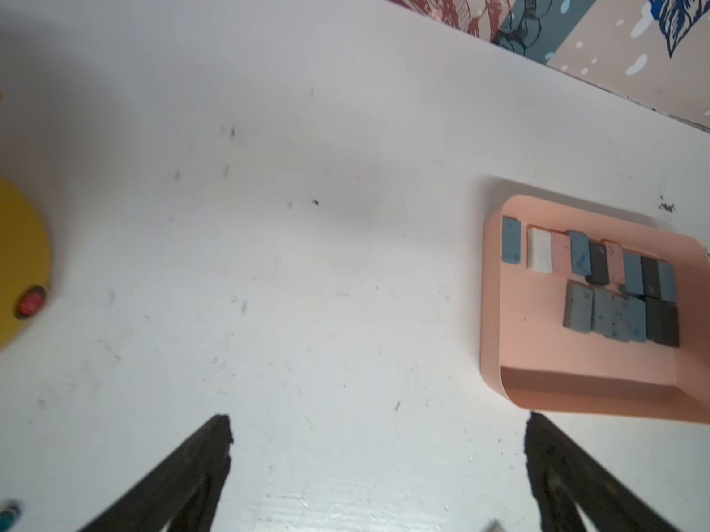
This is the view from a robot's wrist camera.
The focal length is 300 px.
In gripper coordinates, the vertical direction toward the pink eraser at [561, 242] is down.
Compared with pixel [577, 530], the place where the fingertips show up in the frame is higher.
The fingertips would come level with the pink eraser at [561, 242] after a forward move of 245 millimeters.
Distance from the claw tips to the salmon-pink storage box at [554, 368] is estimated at 294 millimeters.
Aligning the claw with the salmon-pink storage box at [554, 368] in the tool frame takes 187 millimeters right and 151 millimeters down.
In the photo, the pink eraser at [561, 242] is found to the right of the gripper.
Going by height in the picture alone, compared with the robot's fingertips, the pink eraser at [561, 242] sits higher.
